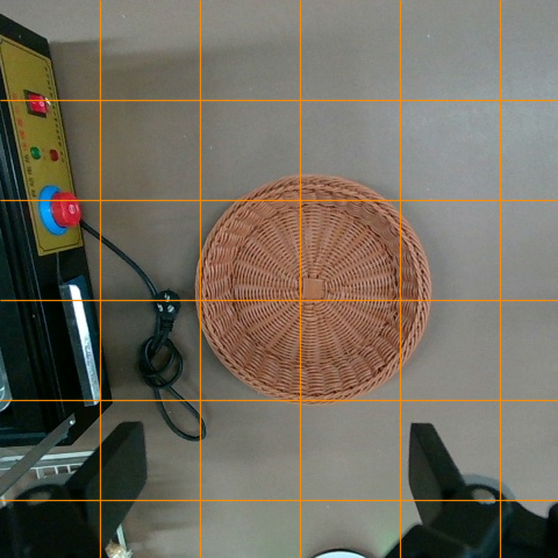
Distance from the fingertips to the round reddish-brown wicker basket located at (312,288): 44 cm.
